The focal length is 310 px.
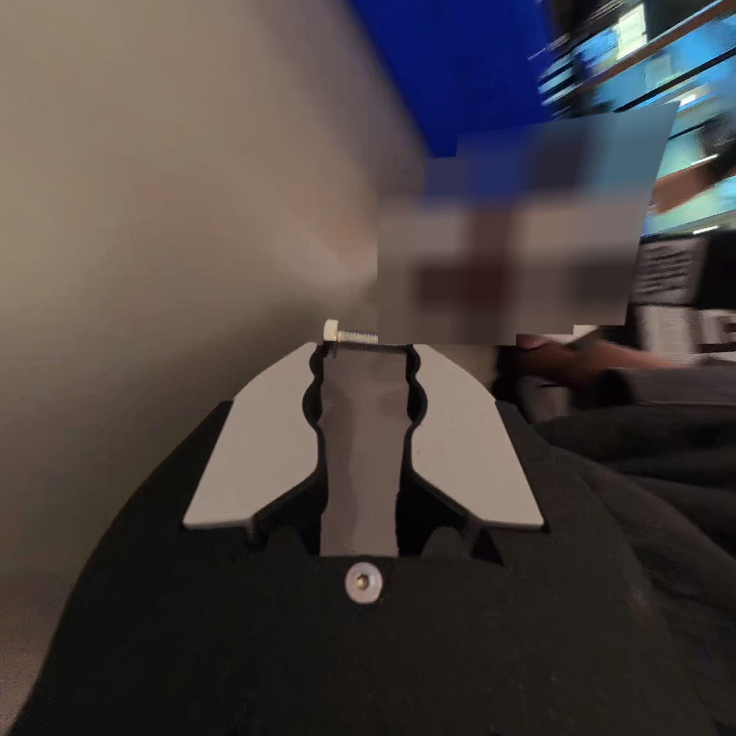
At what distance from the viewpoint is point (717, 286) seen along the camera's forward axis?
0.179m

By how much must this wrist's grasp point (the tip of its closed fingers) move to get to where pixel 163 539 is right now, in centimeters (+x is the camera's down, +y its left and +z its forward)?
(4.2, 3.8, -8.5)

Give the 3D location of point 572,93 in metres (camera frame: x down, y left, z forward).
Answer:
(-3.539, -2.639, 3.985)

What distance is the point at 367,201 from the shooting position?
223 millimetres

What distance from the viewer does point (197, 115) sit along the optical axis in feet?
0.449

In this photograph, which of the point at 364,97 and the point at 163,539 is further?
the point at 364,97

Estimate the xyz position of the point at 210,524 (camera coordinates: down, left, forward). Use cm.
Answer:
(3.1, 3.1, 6.1)

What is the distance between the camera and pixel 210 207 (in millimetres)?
135

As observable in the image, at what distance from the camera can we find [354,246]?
0.673 ft

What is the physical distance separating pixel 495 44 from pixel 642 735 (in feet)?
1.098

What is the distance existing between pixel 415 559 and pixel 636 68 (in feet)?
23.295

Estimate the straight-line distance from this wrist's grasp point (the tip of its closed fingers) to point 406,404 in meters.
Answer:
0.094

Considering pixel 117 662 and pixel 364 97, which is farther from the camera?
pixel 364 97

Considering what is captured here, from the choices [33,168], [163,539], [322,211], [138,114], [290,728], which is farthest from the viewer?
[322,211]

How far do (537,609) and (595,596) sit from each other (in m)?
0.013

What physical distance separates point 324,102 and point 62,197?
173 millimetres

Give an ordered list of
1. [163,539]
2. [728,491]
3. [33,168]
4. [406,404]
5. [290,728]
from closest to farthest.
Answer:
1. [290,728]
2. [163,539]
3. [33,168]
4. [406,404]
5. [728,491]

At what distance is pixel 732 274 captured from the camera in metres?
0.173

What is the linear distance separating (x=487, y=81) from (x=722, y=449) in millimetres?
388

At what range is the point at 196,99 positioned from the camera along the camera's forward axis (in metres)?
0.138

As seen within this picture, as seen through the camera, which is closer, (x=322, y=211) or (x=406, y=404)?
(x=322, y=211)

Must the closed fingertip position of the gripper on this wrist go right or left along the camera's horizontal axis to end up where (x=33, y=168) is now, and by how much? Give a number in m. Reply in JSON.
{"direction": "left", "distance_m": 0.102}

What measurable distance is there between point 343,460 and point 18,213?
0.513 ft

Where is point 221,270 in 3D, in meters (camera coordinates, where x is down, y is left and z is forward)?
(-0.043, 0.064, 0.136)

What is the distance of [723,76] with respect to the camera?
4075 millimetres

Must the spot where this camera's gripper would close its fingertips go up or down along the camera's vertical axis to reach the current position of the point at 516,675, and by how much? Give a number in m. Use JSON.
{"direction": "down", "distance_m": 0.050}

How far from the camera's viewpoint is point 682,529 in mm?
253
